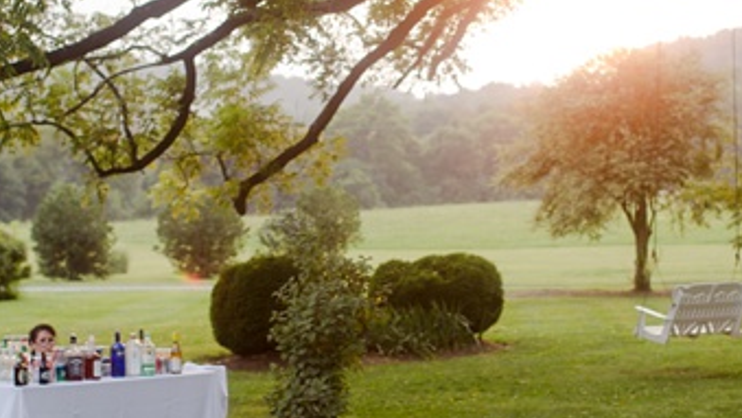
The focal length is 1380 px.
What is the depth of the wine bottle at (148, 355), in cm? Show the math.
Endpoints: (143, 329), (147, 376)
Physical span ~ 36.1 cm
Span in the image = sqrt((147 - 143)**2 + (376 - 329)**2) = 47 px
Distance from the camera = focal length * physical span / span in the image = 1380 * 36.1 / 47 = 1060.0 cm
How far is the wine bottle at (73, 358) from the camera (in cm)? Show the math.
Endpoints: (75, 334), (75, 381)
Physical span ~ 33.7 cm
Span in the image = 381 - 334 = 47 px
Distance from the camera = focal length * physical span / span in the image = 1380 * 33.7 / 47 = 989.5 cm
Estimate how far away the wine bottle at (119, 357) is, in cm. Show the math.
Endpoints: (118, 331), (118, 377)
Physical span ~ 34.5 cm
Span in the image = 377 - 331 = 46 px
Distance from the camera = focal length * physical span / span in the image = 1380 * 34.5 / 46 = 1035.0 cm
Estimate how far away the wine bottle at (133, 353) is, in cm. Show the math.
Endpoints: (133, 334), (133, 376)
Physical span ~ 31.8 cm
Span in the image = 376 - 334 = 42 px
Distance from the camera = focal length * physical span / span in the image = 1380 * 31.8 / 42 = 1044.9 cm
